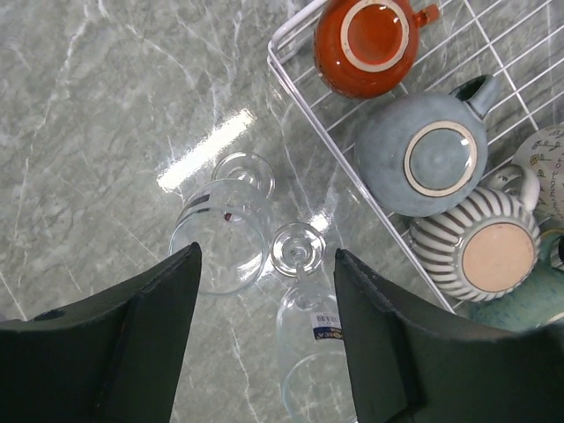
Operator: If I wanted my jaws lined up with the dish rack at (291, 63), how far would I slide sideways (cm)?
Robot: 1.3 centimeters right
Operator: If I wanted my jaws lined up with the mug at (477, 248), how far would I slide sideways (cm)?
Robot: 16.1 centimeters right
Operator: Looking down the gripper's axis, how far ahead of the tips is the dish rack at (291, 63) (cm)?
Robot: 25.7 centimeters
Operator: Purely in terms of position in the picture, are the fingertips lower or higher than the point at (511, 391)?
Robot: Higher
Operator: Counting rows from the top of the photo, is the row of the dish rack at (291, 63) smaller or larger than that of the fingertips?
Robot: Smaller
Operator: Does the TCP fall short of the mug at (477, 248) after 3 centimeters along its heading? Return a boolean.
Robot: True
